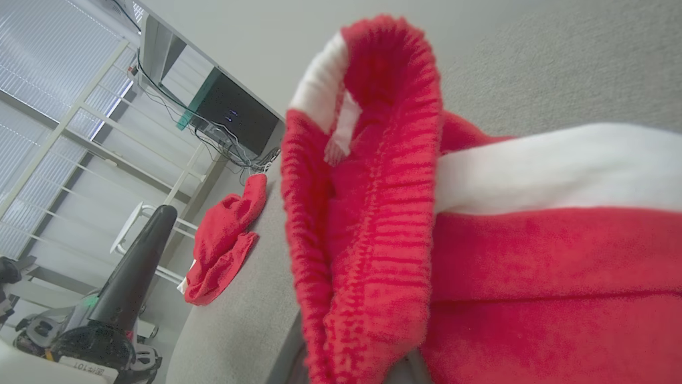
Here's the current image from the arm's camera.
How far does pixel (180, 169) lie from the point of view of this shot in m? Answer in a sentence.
Pixel (180, 169) appears at a camera distance of 2.96 metres.
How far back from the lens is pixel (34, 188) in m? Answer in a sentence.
The camera's distance to pixel (34, 188) comes out to 2.44 metres.
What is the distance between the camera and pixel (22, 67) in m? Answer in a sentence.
From the viewpoint of this photo, pixel (22, 67) is 2.40 metres away.
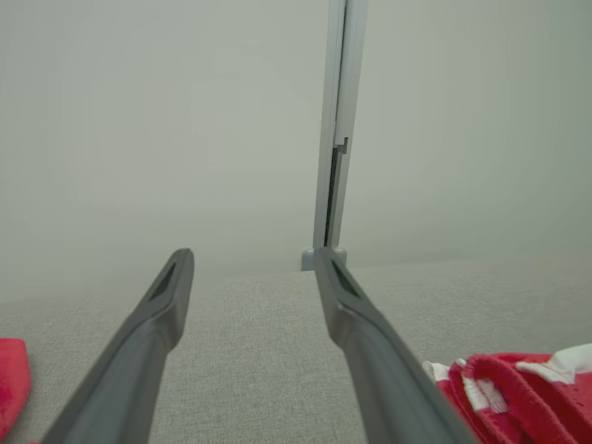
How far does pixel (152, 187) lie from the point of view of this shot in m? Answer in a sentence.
Pixel (152, 187) appears at a camera distance of 0.62 metres.
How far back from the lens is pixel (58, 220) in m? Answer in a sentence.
The camera's distance to pixel (58, 220) comes out to 0.60 metres.
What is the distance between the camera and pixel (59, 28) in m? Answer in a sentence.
From the viewpoint of this photo, pixel (59, 28) is 0.48 metres away.
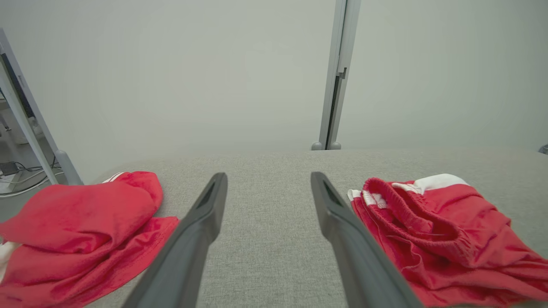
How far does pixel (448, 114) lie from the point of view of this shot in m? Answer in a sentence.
Pixel (448, 114) appears at a camera distance of 0.77 metres.
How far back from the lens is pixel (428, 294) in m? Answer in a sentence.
The camera's distance to pixel (428, 294) comes out to 0.18 metres.
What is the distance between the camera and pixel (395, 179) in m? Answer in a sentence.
From the viewpoint of this photo, pixel (395, 179) is 0.35 metres away.
